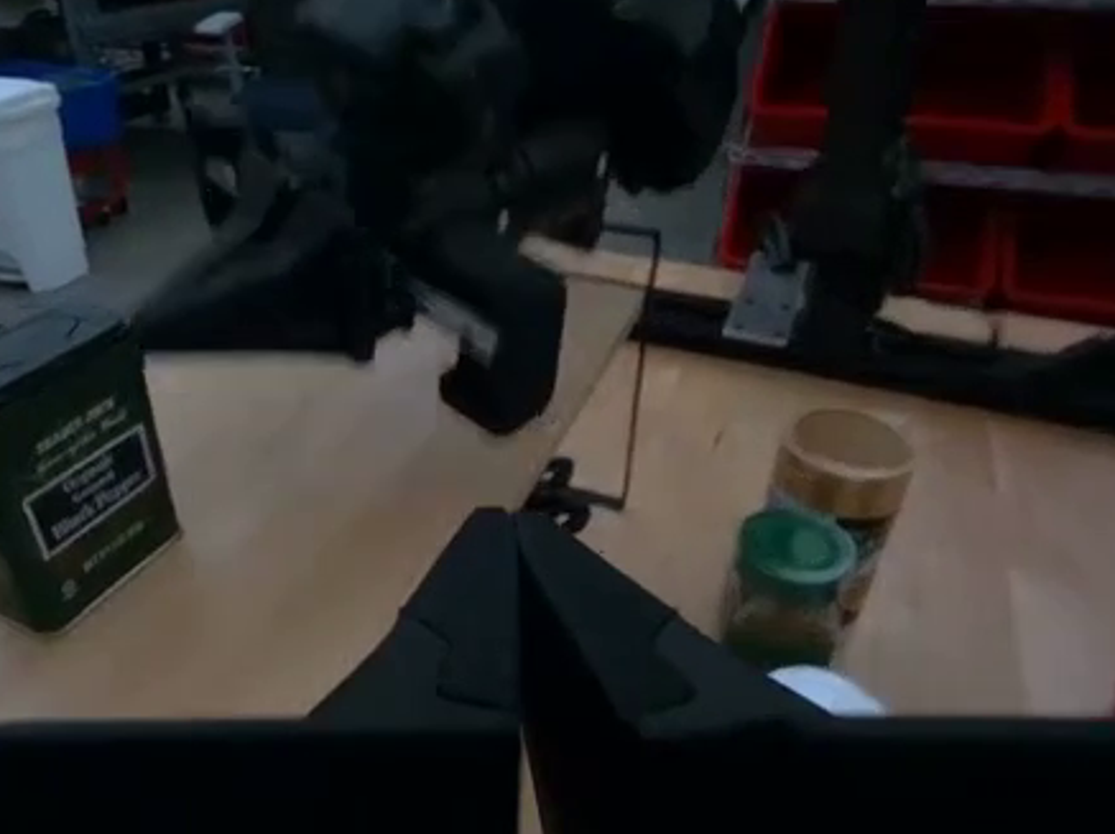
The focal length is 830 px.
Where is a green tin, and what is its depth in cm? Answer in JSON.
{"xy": [49, 465], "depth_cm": 23.6}
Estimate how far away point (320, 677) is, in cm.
23.1
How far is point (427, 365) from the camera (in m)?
0.38
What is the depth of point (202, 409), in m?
0.35
